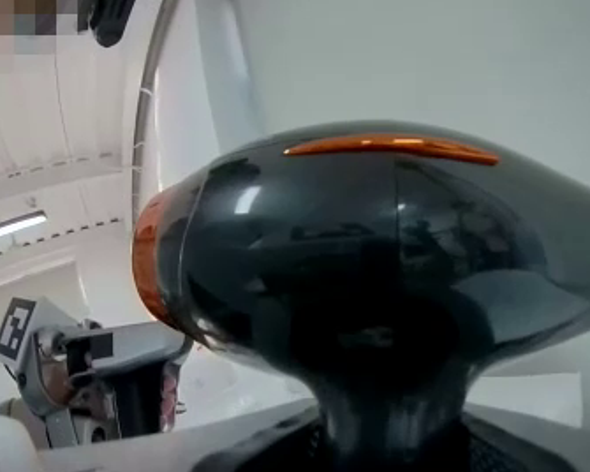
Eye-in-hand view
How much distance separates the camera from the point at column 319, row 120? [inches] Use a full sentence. The z-distance from the camera to the point at column 319, row 120 is 29.9 in.
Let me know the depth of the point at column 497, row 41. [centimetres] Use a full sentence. The distance from the camera to the point at column 497, row 41 is 34.4 cm.
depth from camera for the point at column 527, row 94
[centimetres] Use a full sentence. The range from the camera to the point at column 527, row 94 is 32.0 cm.
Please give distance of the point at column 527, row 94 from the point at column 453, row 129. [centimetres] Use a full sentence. The estimated distance from the point at column 453, row 129 to the point at column 527, row 94 is 15.5 cm.
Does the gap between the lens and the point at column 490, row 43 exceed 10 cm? Yes.
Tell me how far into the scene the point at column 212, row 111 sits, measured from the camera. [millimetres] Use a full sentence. The point at column 212, row 111 sits 973 mm from the camera.
